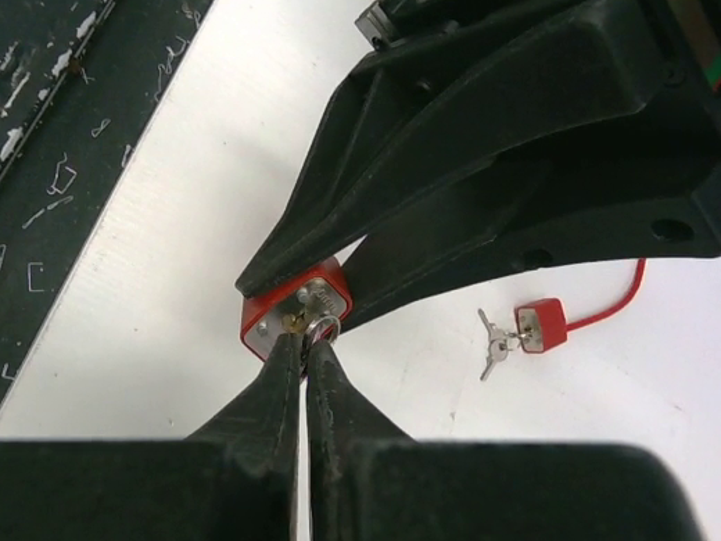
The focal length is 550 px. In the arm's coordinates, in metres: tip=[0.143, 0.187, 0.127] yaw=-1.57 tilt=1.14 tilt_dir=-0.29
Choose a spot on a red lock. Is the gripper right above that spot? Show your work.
Red lock: at (319, 293)
Where the gripper would land: (168, 367)
Offset right in the picture ~ 0.006 m
Offset up in the picture ~ 0.017 m
Picture right, in the arm's axes = (cos(yaw), sin(yaw)) = (cos(-1.57), sin(-1.57)) = (0.001, -1.000)
Picture up, in the arm's axes = (-sin(yaw), cos(yaw)) = (1.000, 0.001)
Move = offset right * picture right + offset up * picture up = 0.006 * (0.001, -1.000) + 0.017 * (1.000, 0.001) = (0.017, -0.006) m
Target = tip + move = (0.143, 0.187) + (0.017, -0.006) = (0.160, 0.181) m
Distance to move = sqrt(0.017**2 + (-0.006)**2) = 0.018 m
Lined up (within 0.02 m)? 0.018 < 0.02, so yes
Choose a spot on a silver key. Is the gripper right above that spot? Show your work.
Silver key: at (498, 337)
Where the gripper would land: (168, 367)
Offset right in the picture ~ 0.227 m
Offset up in the picture ~ 0.024 m
Picture right, in the arm's axes = (cos(yaw), sin(yaw)) = (cos(-1.57), sin(-1.57)) = (0.001, -1.000)
Picture up, in the arm's axes = (-sin(yaw), cos(yaw)) = (1.000, 0.001)
Move = offset right * picture right + offset up * picture up = 0.227 * (0.001, -1.000) + 0.024 * (1.000, 0.001) = (0.024, -0.227) m
Target = tip + move = (0.143, 0.187) + (0.024, -0.227) = (0.167, -0.040) m
Distance to move = sqrt(0.024**2 + (-0.227)**2) = 0.228 m
Lined up (within 0.02 m)? 0.228 >= 0.02, so no
